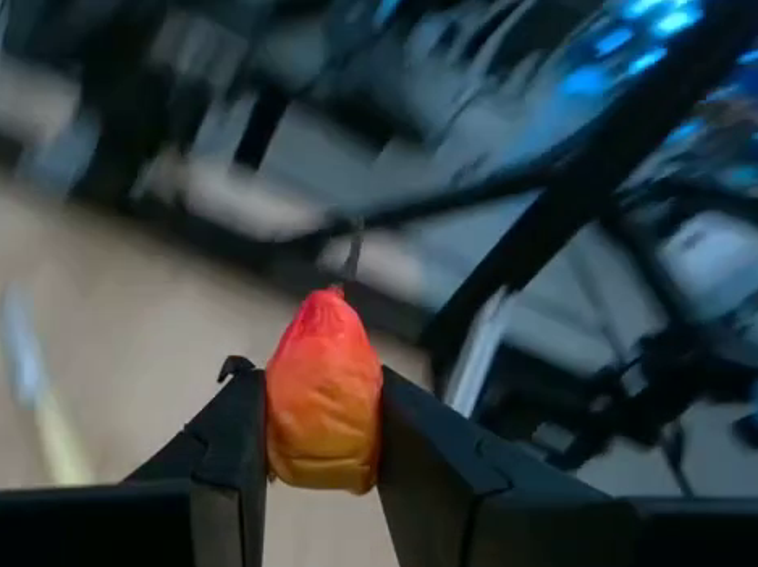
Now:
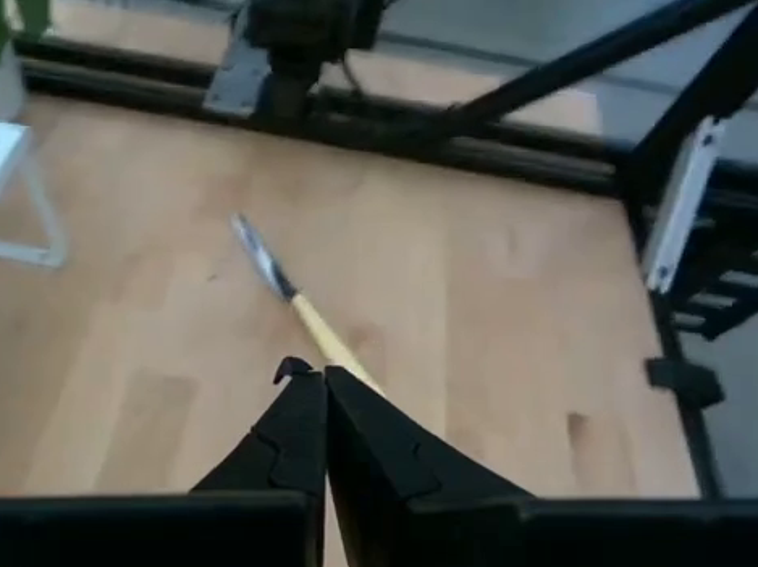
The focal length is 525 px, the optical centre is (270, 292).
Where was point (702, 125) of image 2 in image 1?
[497, 293]
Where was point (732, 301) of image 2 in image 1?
hidden
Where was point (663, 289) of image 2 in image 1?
hidden
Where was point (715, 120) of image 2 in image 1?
[508, 290]
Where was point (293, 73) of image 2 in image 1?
[117, 164]
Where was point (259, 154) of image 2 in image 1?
[67, 233]
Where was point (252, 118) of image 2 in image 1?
[71, 195]
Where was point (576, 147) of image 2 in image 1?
[392, 298]
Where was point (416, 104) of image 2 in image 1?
[249, 223]
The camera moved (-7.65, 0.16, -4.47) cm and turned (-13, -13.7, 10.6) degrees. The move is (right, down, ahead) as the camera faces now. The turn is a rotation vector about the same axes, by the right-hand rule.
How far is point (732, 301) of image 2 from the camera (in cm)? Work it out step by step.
Same point in image 1: hidden, so can't triangulate
Estimated depth ≈ 61.3 cm
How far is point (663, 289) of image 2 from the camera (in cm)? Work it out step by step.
Same point in image 1: hidden, so can't triangulate
Estimated depth ≈ 48.2 cm
